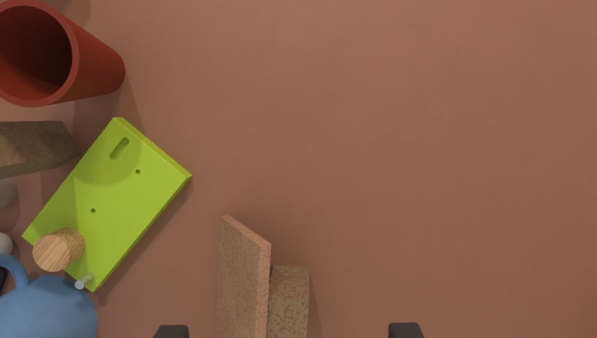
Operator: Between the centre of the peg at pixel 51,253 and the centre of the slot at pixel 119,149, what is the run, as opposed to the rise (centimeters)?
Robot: 9 centimeters.
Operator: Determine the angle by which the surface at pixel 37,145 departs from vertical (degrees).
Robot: 0 deg.
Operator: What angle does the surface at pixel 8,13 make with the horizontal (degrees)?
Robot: 81 deg.
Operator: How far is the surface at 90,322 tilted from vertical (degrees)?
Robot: 0 deg.
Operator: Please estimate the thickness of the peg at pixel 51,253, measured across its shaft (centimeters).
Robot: 3 centimeters.
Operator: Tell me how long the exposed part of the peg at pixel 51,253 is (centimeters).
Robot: 2 centimeters.
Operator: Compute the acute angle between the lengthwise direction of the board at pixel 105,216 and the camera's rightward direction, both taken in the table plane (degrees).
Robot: 50 deg.
